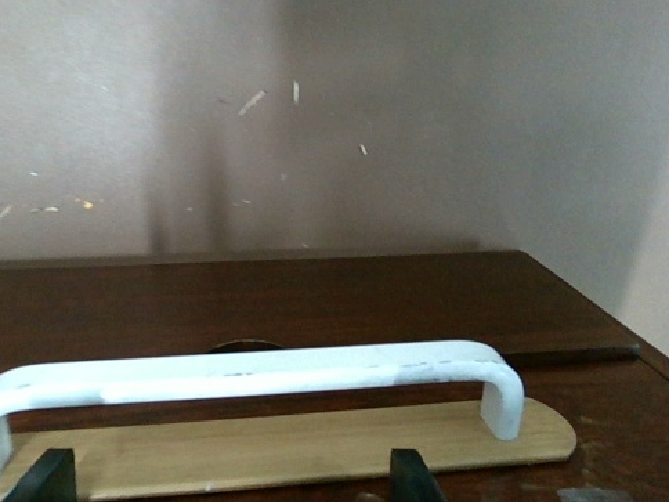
Relative to where the jaws point in the wrist view, the white handle is 33 mm up.
To line up with the white handle, the gripper must shift right.
